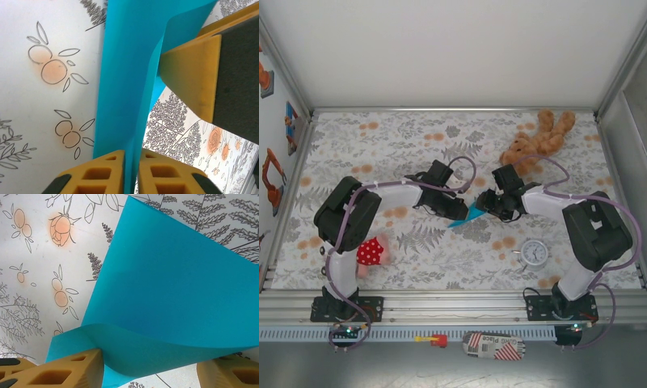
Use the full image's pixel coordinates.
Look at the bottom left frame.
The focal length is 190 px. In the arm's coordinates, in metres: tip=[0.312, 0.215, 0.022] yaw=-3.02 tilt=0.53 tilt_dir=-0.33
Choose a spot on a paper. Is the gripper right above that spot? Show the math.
Paper: pixel (189, 292)
Spot straight below the gripper: (151, 358)
Error right in the picture ≈ 0.016 m
Error up in the picture ≈ 0.033 m
Picture right, in the arm's axes = (cos(yaw), sin(yaw)) = (cos(-3.02), sin(-3.02)) = (-0.993, -0.121)
Picture up, in the arm's axes = (-sin(yaw), cos(yaw)) = (0.121, -0.993)
Move = error right × picture right + error up × picture up = 0.016 × (-0.993, -0.121) + 0.033 × (0.121, -0.993) = (-0.012, -0.035) m
New position = tip + move = (0.312, 0.215) + (-0.012, -0.035) = (0.300, 0.180) m
Distance to move = √((-0.012)² + (-0.035)²) = 0.037 m
Lined up (within 0.02 m)? 0.037 ≥ 0.02, so no
